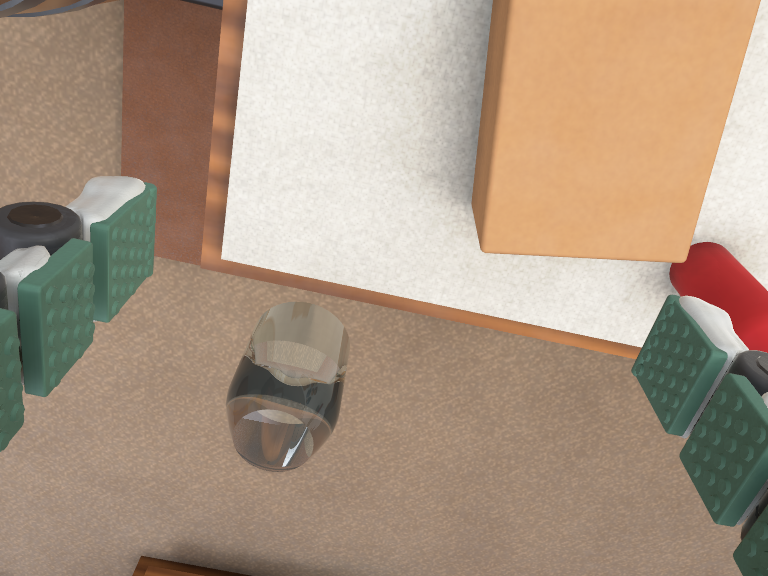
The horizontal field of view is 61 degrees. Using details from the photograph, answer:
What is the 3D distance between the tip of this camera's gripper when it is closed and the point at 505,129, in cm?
27.7

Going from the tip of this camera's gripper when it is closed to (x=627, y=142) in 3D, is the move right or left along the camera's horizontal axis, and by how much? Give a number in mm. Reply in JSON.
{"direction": "right", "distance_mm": 145}

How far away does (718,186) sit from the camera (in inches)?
19.79

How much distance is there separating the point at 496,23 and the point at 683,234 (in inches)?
7.28

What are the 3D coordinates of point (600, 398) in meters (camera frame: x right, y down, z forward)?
(0.504, 0.257, 1.505)

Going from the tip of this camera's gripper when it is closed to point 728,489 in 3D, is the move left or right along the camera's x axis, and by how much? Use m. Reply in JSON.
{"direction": "right", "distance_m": 0.055}

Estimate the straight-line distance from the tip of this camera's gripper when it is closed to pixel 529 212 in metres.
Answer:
0.294

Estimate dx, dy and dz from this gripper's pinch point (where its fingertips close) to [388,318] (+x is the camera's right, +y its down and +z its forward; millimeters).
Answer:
(4, 69, 1279)

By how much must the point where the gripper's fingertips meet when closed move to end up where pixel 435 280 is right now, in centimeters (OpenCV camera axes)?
(3.8, -0.5, 40.4)

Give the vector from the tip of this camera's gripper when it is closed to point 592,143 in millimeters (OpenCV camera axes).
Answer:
(124, -88, 252)

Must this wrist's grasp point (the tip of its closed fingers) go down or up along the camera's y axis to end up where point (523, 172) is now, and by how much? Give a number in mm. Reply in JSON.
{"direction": "up", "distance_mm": 72}

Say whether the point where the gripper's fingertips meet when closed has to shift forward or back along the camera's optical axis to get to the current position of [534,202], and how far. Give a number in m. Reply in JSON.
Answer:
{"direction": "forward", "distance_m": 0.272}

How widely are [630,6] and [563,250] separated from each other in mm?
153

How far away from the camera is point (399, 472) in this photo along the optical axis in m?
1.645

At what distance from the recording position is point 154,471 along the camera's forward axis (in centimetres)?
168.2

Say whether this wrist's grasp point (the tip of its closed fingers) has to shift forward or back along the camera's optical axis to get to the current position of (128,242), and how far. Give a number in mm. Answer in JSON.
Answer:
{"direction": "back", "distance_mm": 19}

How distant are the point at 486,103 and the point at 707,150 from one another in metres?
0.145

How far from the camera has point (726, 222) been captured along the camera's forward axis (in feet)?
1.694

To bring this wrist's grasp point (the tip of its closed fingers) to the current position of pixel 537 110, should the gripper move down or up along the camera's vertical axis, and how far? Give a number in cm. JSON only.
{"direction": "up", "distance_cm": 10.7}

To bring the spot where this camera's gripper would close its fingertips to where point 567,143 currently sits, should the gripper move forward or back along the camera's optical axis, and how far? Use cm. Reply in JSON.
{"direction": "forward", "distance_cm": 25.2}
